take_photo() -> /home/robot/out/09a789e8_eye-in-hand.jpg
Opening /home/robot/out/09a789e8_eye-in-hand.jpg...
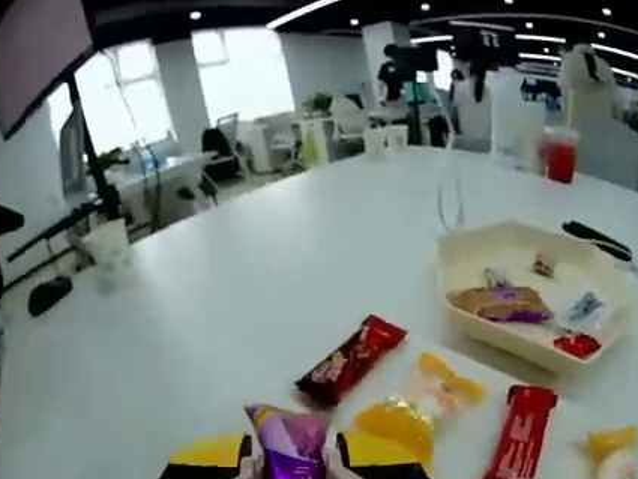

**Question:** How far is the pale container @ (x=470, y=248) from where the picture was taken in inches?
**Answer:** 12.4in

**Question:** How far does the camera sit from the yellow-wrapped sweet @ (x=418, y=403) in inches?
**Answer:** 6.2in

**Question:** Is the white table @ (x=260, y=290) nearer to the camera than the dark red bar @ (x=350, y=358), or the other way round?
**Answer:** The dark red bar

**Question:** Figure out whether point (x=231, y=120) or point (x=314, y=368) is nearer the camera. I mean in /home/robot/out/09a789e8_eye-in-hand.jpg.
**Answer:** Point (x=314, y=368)

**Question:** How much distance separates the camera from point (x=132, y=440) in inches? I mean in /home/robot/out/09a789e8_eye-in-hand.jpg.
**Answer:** 6.5in

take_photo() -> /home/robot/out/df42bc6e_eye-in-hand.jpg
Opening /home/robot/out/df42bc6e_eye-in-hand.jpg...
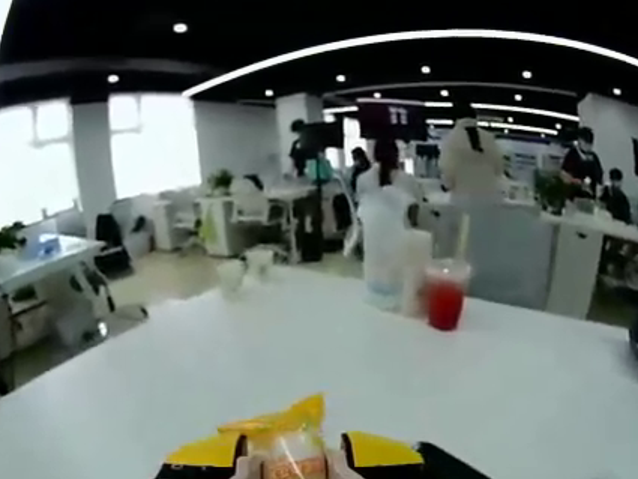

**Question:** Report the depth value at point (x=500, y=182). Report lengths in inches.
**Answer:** 71.7in

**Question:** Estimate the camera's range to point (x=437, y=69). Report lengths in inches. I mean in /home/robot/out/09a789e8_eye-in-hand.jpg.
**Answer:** 124.0in

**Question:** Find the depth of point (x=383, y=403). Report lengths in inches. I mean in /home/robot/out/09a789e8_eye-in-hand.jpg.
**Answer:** 6.6in

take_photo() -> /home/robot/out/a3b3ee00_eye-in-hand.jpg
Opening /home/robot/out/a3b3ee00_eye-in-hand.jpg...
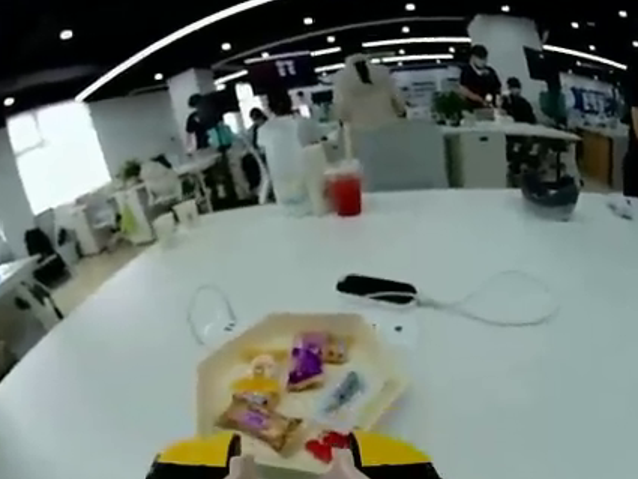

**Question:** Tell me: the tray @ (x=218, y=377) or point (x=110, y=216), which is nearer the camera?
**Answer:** The tray @ (x=218, y=377)

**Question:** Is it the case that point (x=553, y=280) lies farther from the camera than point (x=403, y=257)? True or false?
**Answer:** False

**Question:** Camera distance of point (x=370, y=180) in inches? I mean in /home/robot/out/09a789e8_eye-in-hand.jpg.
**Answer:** 26.3in

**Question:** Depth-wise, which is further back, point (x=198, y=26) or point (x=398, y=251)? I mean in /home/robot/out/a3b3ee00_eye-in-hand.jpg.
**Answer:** Point (x=198, y=26)

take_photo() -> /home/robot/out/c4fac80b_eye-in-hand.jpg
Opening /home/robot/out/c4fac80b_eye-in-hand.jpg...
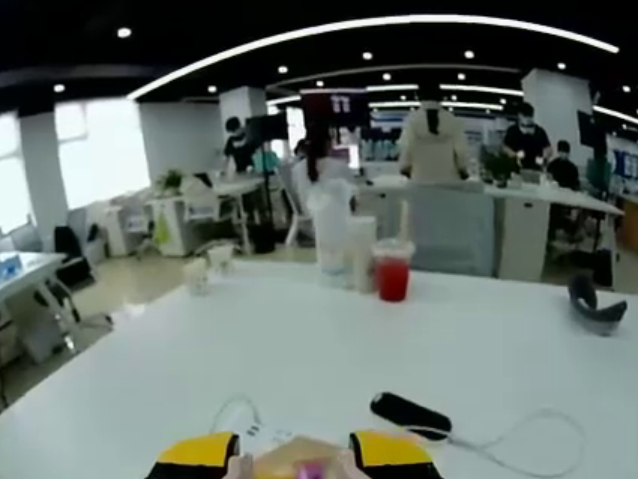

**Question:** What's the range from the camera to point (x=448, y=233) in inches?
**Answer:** 49.1in

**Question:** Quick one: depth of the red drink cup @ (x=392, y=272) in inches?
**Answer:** 26.4in

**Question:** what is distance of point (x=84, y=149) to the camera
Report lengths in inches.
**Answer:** 153.3in

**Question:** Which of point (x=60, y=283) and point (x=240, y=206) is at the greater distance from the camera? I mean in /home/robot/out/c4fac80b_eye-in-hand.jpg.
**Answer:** Point (x=240, y=206)

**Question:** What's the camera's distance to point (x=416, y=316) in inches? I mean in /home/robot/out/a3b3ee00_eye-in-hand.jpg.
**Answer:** 15.1in

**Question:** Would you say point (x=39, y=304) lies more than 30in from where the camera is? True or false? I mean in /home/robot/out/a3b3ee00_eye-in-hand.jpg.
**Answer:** True

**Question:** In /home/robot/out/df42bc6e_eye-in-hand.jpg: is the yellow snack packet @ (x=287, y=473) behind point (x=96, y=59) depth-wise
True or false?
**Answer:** False

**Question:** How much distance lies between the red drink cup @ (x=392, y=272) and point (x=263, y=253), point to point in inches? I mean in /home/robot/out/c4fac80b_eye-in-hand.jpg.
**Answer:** 115.6in

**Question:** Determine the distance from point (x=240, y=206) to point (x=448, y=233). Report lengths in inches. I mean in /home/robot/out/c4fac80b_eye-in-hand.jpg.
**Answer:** 107.1in

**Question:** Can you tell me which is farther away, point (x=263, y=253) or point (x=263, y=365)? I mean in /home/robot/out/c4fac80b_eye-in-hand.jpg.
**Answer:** Point (x=263, y=253)

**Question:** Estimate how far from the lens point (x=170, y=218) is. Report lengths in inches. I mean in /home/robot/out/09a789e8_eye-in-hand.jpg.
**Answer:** 97.8in

